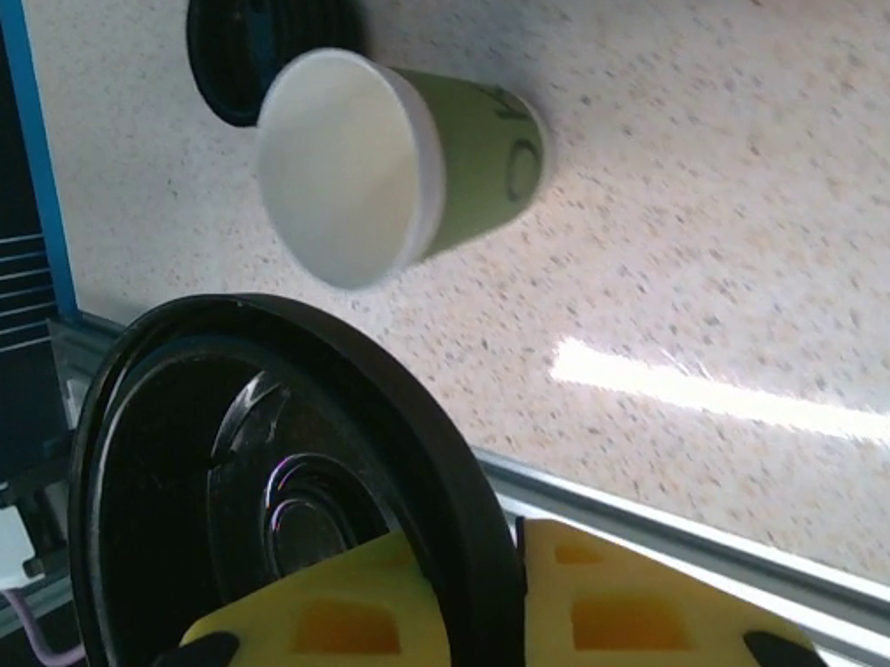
Physically, the takeout coffee cup at pixel (466, 171) is about 111 millimeters in length.
The takeout coffee cup at pixel (466, 171) is roughly 78 millimeters across.
The camera sees the takeout coffee cup at pixel (466, 171) at a depth of 250 millimeters.
